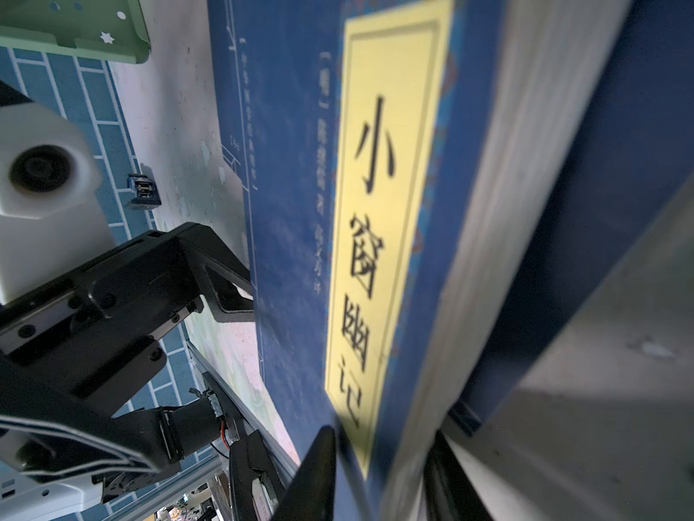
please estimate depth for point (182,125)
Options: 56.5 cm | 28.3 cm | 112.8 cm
28.3 cm
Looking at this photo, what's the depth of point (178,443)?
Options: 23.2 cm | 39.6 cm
39.6 cm
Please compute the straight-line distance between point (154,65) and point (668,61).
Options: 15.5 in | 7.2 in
15.5 in
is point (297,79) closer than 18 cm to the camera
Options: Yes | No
Yes
